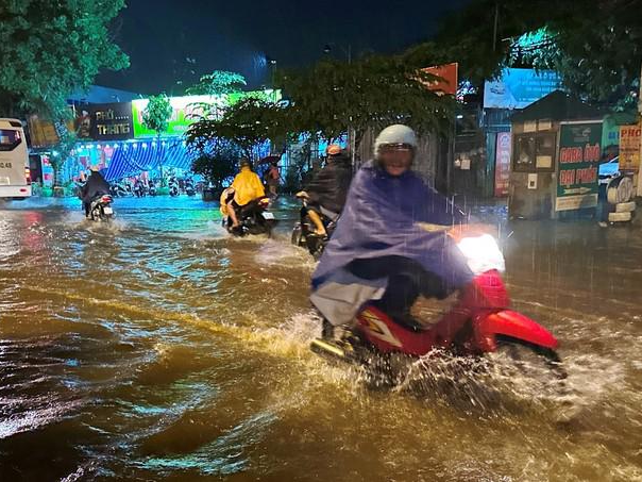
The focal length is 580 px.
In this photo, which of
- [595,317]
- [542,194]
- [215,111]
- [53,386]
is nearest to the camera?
[53,386]

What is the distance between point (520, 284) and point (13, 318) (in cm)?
564

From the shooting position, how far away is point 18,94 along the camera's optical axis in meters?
22.1

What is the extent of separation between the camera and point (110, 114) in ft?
85.9

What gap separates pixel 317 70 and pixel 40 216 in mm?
9293

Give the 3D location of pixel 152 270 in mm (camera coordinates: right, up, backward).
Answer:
(-2370, -419, -8197)

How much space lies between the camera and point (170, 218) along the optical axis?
1498 centimetres

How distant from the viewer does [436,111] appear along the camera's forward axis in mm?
12146

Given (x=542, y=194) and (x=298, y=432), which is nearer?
(x=298, y=432)

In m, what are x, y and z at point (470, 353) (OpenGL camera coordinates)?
(0.97, -0.73, -3.79)

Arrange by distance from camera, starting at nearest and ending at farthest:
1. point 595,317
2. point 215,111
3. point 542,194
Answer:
point 595,317 → point 542,194 → point 215,111

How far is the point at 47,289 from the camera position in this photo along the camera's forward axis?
7163mm

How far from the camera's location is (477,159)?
1876 centimetres

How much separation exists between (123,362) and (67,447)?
139 centimetres

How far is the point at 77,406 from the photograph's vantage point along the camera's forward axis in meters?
3.87

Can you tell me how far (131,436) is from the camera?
3454 millimetres

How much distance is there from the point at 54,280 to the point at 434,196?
583 cm

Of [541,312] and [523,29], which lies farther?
[523,29]

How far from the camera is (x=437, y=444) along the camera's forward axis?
3.23 metres

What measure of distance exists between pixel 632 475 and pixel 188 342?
11.6 feet

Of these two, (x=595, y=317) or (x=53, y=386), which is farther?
(x=595, y=317)

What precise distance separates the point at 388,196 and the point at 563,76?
55.9 ft

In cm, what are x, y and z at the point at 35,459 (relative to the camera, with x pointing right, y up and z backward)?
(-157, -120, -320)
